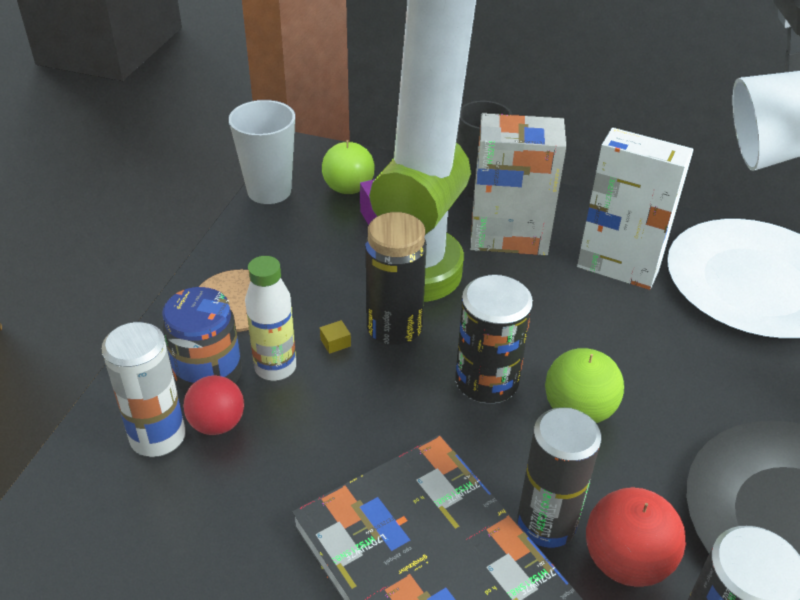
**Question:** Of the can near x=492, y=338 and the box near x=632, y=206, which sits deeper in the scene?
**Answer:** The box.

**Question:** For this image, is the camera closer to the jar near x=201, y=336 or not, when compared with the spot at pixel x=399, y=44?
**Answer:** yes

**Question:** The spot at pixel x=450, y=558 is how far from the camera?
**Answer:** It's 74.6 cm away.

